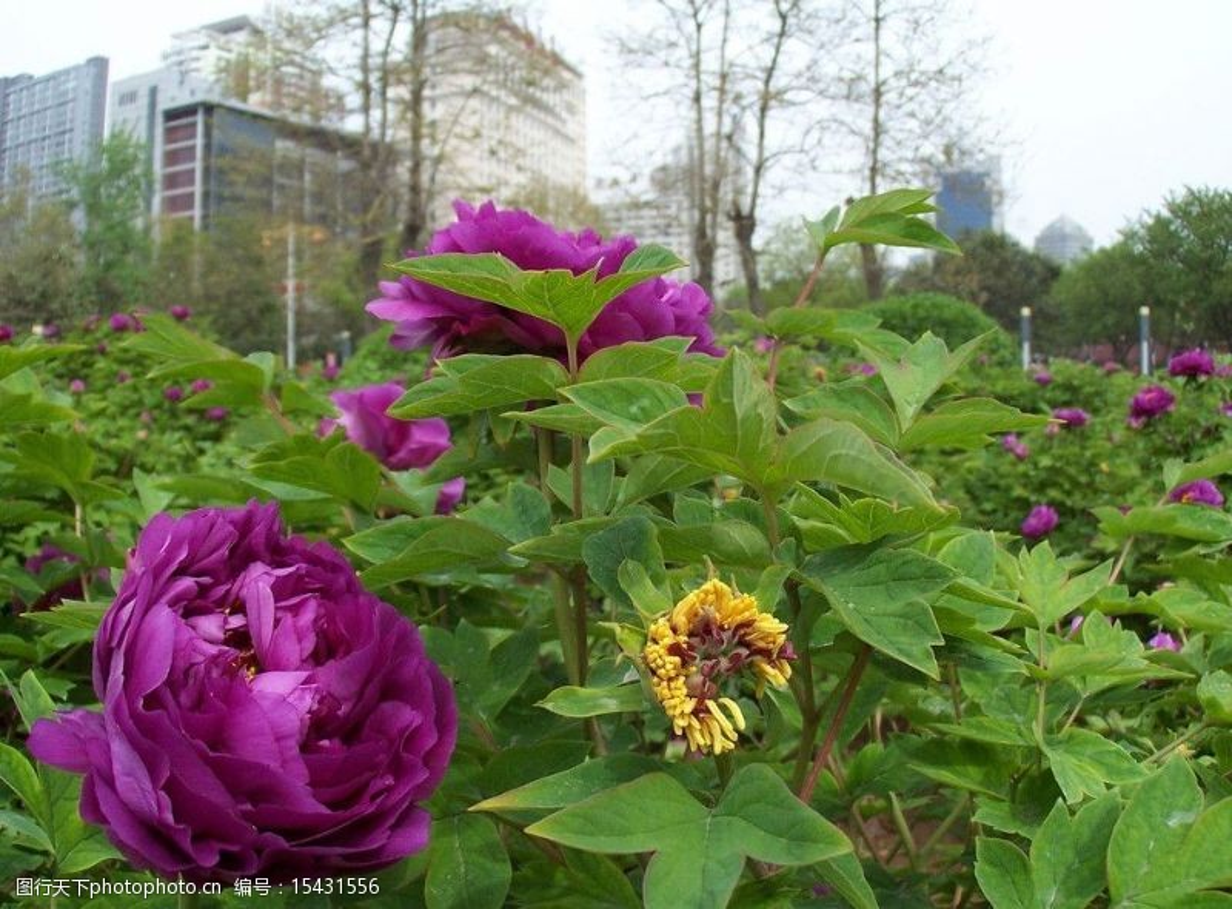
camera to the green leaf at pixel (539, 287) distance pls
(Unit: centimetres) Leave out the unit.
68.5
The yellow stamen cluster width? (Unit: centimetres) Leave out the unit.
5.7
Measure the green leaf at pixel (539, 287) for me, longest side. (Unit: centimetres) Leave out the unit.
13.2
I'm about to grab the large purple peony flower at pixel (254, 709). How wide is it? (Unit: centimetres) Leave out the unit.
16.3
